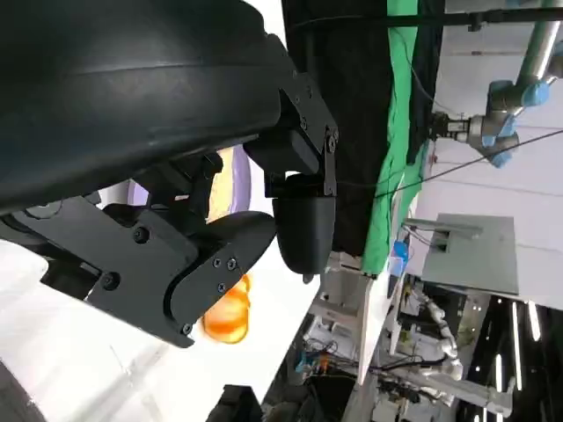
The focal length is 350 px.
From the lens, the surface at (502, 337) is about three hundred eighty-seven centimetres away.
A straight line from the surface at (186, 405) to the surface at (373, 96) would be seventy-nine centimetres long.
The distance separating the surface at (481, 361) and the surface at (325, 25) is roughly four hundred thirty-five centimetres.
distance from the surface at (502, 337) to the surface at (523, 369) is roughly thirty-nine centimetres
